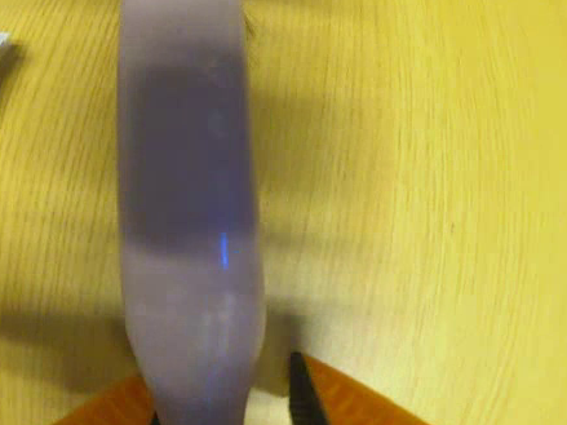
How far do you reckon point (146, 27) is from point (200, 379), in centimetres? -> 10.6 centimetres
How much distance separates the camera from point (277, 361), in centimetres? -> 14.6 centimetres
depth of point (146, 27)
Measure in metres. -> 0.099 metres
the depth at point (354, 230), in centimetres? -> 15.6 centimetres
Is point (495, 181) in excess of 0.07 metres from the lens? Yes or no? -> yes
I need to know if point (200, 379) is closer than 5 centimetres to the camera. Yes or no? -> no
